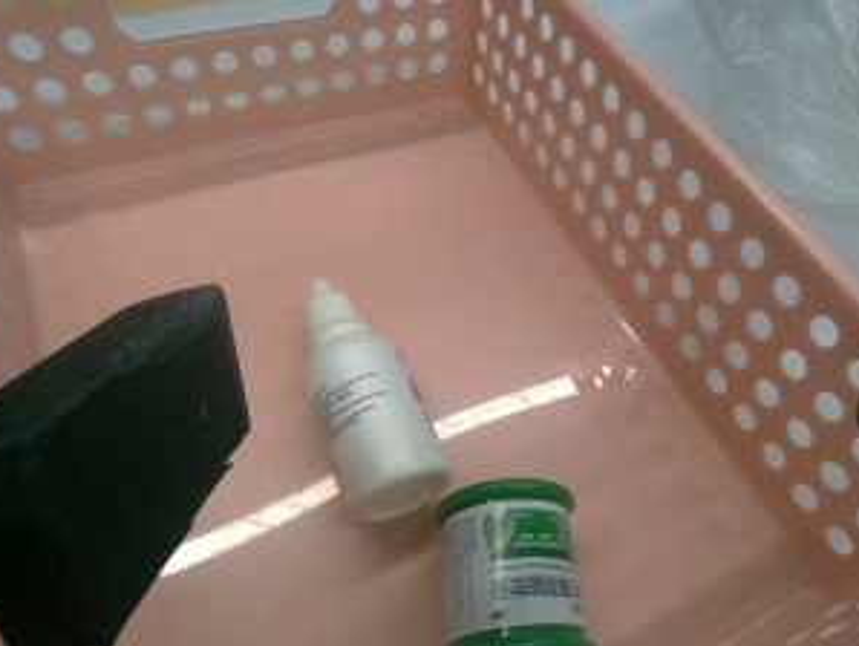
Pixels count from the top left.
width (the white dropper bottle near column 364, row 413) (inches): 1.1
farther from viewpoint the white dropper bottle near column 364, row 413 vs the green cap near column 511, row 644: white dropper bottle
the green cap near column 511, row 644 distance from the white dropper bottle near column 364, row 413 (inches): 2.9
